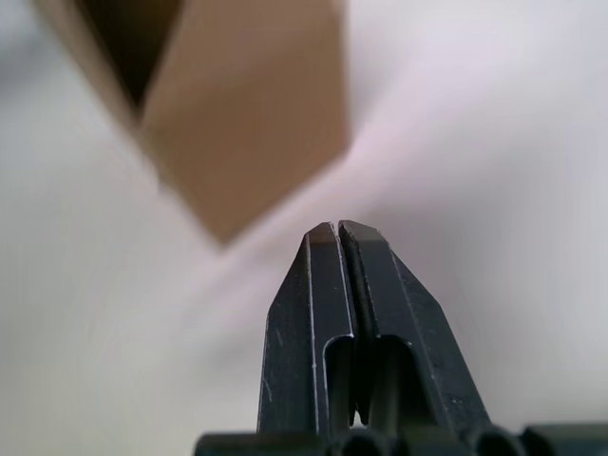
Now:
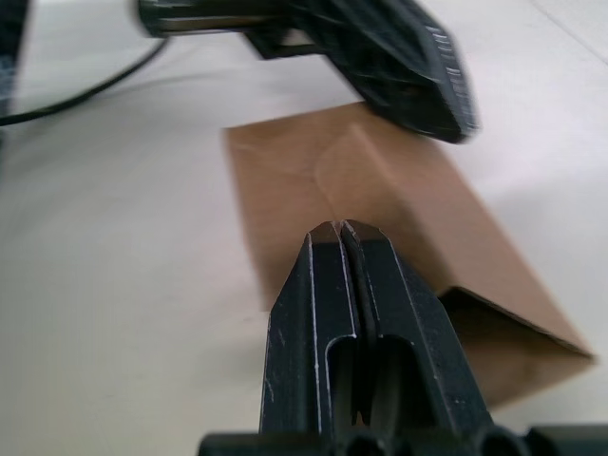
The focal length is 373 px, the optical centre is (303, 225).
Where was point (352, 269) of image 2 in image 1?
on the gripper
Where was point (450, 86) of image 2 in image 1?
out of view
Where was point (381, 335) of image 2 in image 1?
on the gripper
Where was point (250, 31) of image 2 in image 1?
out of view
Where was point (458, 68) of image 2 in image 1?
out of view
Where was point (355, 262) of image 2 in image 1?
on the gripper
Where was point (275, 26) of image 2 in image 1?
out of view
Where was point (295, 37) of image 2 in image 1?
out of view
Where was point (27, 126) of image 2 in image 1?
out of view
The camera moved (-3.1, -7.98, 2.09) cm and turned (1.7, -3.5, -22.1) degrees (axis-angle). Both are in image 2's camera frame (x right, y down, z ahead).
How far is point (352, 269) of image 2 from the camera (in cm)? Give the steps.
Same point in image 1: it moves with the camera, so can't triangulate
Estimated depth ≈ 7.4 cm
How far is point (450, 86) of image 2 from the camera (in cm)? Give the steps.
Same point in image 1: out of view, so can't triangulate
Estimated depth ≈ 10.3 cm
